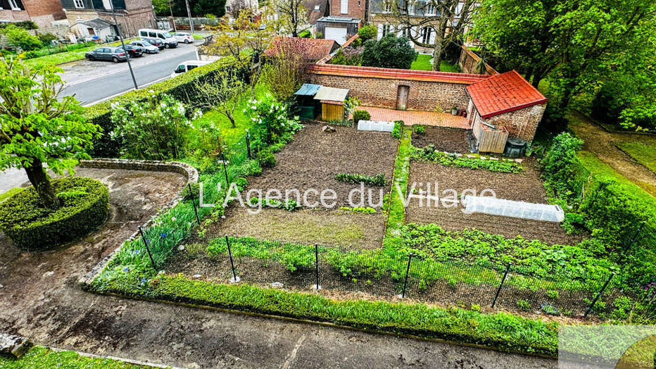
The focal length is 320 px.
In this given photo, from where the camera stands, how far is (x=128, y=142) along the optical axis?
16089mm

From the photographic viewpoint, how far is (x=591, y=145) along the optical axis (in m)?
18.8

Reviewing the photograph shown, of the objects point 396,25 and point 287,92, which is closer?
point 287,92

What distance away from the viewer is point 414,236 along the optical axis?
11.1 meters

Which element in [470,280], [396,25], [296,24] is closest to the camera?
[470,280]

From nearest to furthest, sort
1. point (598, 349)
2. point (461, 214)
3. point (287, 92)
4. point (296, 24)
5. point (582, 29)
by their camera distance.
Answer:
point (598, 349)
point (461, 214)
point (582, 29)
point (287, 92)
point (296, 24)

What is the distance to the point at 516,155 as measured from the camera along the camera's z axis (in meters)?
17.3

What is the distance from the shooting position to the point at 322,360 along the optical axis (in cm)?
731

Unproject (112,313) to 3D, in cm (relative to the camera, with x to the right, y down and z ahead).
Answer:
(-555, 337, 862)

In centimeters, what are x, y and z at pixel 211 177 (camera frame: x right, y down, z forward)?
(-497, -29, 1429)

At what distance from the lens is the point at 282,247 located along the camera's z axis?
1001 centimetres

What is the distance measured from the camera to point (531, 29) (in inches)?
695

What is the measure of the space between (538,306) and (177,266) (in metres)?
10.4

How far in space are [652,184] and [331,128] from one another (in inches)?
671

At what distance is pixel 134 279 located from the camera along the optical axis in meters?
9.17

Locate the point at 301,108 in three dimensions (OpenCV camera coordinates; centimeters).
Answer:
(-173, -519, 2248)

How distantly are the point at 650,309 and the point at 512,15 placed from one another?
16.4 meters

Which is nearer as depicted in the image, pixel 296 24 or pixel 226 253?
pixel 226 253

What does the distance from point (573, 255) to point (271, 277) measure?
967cm

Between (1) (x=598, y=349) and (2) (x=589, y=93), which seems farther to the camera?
(2) (x=589, y=93)

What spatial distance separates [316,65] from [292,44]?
335 centimetres

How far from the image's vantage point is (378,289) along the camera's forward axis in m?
8.94

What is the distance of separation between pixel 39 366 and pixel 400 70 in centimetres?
2296
